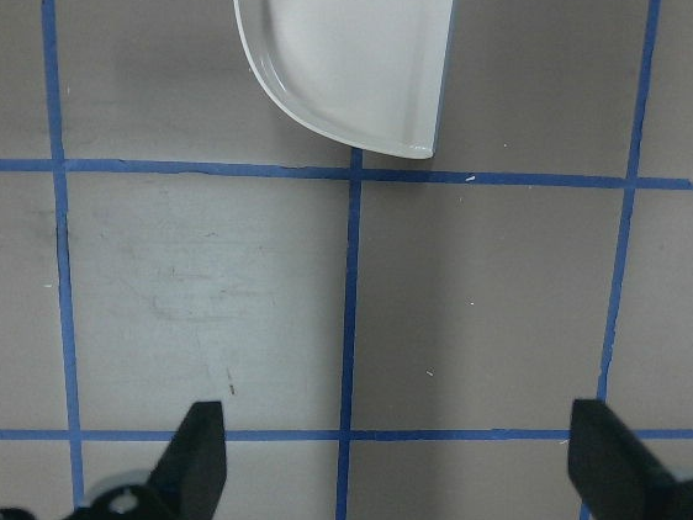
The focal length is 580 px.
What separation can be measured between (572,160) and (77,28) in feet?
1.352

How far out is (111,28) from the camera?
448mm

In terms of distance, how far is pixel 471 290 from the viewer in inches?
19.94

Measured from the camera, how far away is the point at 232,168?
473 millimetres

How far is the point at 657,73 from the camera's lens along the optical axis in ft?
1.564

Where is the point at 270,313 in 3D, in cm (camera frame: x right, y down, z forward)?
(-6.6, 4.7, 50.0)

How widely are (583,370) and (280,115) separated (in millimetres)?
355

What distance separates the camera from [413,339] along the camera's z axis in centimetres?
51.2

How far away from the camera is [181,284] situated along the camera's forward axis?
491mm

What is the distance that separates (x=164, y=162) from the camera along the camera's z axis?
0.470 metres

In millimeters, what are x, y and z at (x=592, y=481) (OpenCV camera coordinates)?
(55, 50, 127)

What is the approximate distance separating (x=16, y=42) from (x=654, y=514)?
512mm

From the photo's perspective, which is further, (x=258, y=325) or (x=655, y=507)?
(x=258, y=325)

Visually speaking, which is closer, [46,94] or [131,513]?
[131,513]

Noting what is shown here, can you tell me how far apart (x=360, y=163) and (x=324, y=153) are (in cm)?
3.1

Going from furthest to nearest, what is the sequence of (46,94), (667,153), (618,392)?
(618,392) > (667,153) > (46,94)

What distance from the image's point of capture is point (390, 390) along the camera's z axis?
1.709 feet

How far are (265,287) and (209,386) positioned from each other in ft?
0.339

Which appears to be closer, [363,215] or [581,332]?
[363,215]

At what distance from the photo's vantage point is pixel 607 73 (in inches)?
18.69

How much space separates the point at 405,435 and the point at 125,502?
0.461 meters

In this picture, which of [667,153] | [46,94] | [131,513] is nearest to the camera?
[131,513]

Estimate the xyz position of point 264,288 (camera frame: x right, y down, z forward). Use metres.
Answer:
(-0.070, 0.025, 0.496)
